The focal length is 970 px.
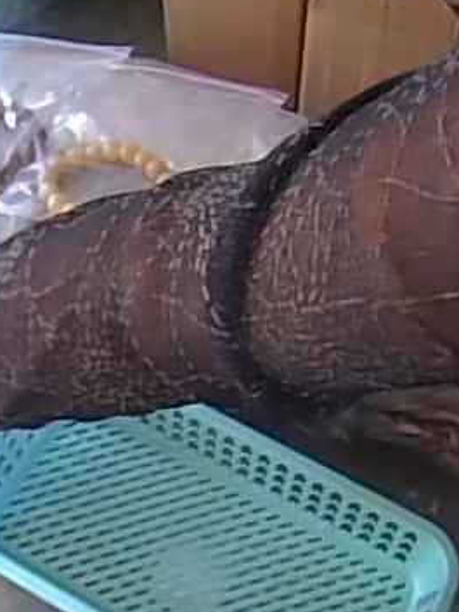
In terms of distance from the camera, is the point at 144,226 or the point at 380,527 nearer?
the point at 144,226

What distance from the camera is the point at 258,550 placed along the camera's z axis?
0.581 m

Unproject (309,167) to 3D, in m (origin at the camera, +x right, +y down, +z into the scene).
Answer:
(0.026, -0.045, 0.309)

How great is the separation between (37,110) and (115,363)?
24.0cm

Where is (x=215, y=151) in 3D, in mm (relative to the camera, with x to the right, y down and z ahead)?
(-8, -89, 555)

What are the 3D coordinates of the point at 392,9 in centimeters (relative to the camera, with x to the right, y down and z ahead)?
(10.2, -18.6, 59.0)

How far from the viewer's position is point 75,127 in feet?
1.852

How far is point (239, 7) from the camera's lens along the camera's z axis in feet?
2.163

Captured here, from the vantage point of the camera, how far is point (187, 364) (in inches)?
14.13

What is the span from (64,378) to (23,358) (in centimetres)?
2.0

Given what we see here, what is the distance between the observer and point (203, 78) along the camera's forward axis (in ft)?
2.039

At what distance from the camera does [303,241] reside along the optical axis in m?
0.301

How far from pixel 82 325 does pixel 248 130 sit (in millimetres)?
226

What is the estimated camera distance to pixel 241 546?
582mm

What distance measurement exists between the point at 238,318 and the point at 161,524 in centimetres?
29.3

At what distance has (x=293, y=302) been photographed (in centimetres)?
30.6

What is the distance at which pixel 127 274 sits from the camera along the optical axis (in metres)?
0.358

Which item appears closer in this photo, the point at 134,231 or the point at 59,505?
the point at 134,231

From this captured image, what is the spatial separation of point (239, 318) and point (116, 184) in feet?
0.749

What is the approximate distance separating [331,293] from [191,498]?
1.088ft

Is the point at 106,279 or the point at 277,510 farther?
the point at 277,510
